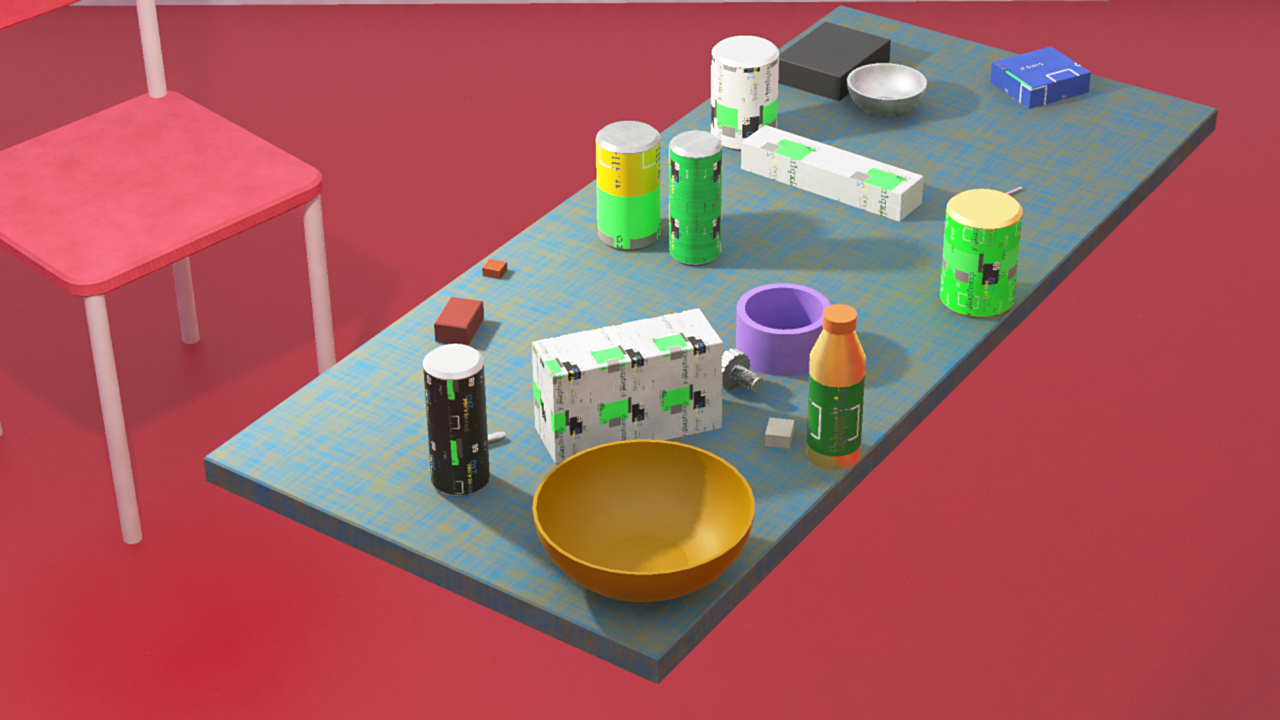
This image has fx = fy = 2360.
Query: Quick one: depth of the bowl near <886, 89>?
Result: Roughly 2.74 m from the viewpoint.
Query: Pixel <631, 225> is how far from the camera?
Result: I'd estimate 2.44 m.
Query: Which of the box near <628, 383> and pixel <239, 226> is at the front, depth-wise?
Result: The box near <628, 383> is nearer the lens.
